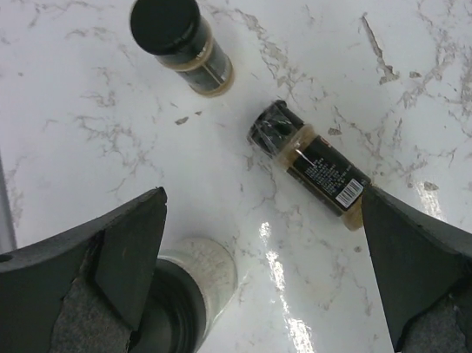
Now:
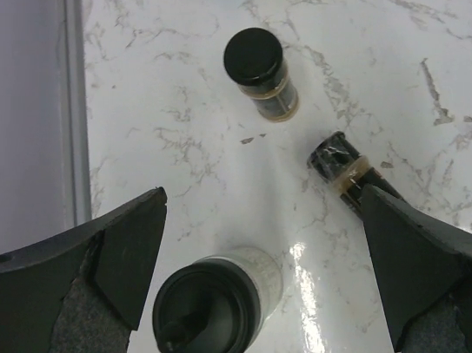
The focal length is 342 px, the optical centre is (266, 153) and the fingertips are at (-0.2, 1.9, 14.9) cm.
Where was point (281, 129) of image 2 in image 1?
[218, 104]
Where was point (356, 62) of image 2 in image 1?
[293, 23]
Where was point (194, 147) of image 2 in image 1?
[123, 135]
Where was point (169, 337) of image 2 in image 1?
out of view
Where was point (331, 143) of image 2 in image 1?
[271, 113]
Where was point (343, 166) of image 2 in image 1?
[286, 137]
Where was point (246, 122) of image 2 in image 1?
[178, 100]
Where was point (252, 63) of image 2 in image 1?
[164, 28]
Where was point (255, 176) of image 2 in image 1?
[195, 159]
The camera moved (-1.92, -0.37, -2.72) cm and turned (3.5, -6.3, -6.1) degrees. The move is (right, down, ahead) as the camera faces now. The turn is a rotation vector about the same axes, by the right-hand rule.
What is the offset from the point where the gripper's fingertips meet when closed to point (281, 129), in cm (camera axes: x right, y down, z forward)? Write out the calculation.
In image 1: (218, 104)
Lens distortion: small
With the camera's turn undone = (218, 104) rotated by (-3.5, 6.3, 6.1) degrees = (260, 123)
Parallax in x = 260 - 281 = -21 px
Pixels from centre = 260 - 266 = -6 px
Depth = (focal length * move right - pixels from centre * move ahead) / parallax = (342 * (-1.92) - (-6) * (-2.72)) / (-21) = (-656.64 - 16.32) / (-21) = -672.96 / (-21) = 32.0 cm
Right of the camera = (x - centre x) * depth / focal length = (281 - 266) * 32.0 / 342 = 1.4 cm
Down from the camera = (y - centre y) * depth / focal length = (129 - 153) * 32.0 / 342 = -2.2 cm
Offset = (right, down, depth) - fingertips = (1.4, -2.2, 32.0) - (-0.2, 1.9, 14.9) = (1.6, -4.1, 17.1) cm
Would closing now pinch that exact spot? no
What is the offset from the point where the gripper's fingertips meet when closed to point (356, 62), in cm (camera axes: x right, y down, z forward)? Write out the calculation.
In image 1: (293, 23)
Lens distortion: small, but the parallax is too slight for a reliable depth
Depth by eye ~ 31.7 cm
Right of the camera = (x - centre x) * depth / focal length = (356 - 266) * 31.7 / 342 = 8.3 cm
Down from the camera = (y - centre y) * depth / focal length = (62 - 153) * 31.7 / 342 = -8.4 cm
Offset = (right, down, depth) - fingertips = (8.3, -8.4, 31.7) - (-0.2, 1.9, 14.9) = (8.5, -10.3, 16.8) cm
Would closing now pinch that exact spot? no
